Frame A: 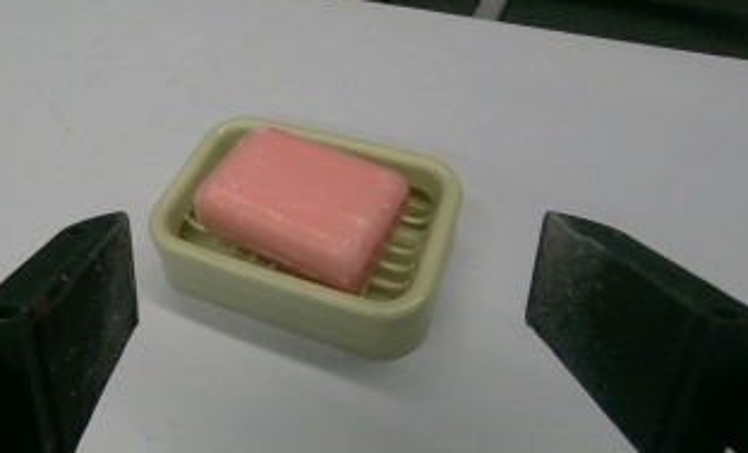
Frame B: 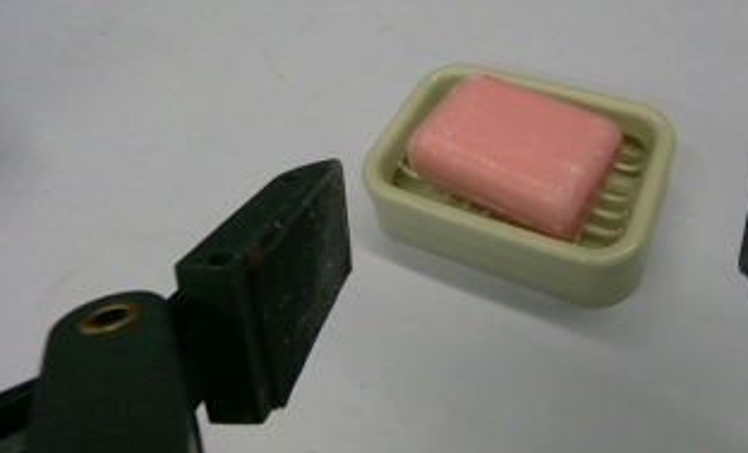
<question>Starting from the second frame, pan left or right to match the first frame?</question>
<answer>right</answer>
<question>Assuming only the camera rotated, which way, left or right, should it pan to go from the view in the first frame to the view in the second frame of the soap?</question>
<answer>left</answer>
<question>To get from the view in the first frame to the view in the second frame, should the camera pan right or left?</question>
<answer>left</answer>
